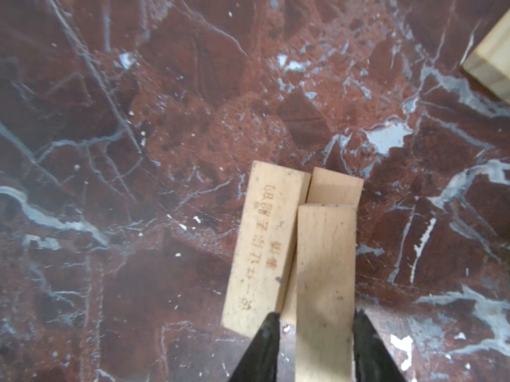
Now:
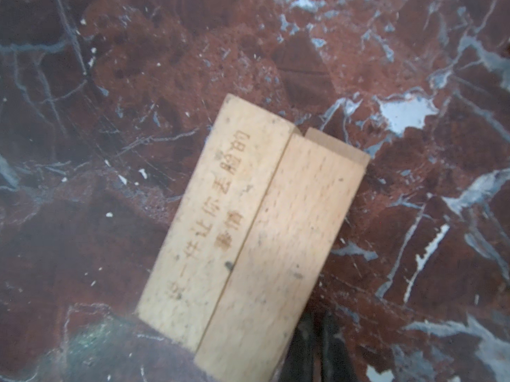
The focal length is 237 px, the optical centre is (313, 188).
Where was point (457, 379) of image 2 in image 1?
[461, 335]
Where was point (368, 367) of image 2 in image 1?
[391, 336]
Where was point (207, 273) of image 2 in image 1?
[262, 287]
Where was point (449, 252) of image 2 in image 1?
[439, 238]
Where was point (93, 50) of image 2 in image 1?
[143, 133]
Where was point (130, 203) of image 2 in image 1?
[192, 243]
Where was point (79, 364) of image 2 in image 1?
[177, 368]
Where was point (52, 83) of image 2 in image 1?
[118, 163]
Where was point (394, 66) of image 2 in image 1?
[372, 102]
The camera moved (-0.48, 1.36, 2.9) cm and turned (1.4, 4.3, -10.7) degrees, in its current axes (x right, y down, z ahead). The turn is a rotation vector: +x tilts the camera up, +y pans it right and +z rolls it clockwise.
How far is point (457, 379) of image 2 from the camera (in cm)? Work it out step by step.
In image 1: (461, 335)
Lens distortion: small, but non-square pixels can throw off triangulation
Estimated depth ≈ 9.1 cm
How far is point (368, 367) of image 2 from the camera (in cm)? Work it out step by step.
In image 1: (391, 336)
Lens distortion: small, but non-square pixels can throw off triangulation
Estimated depth ≈ 9.5 cm
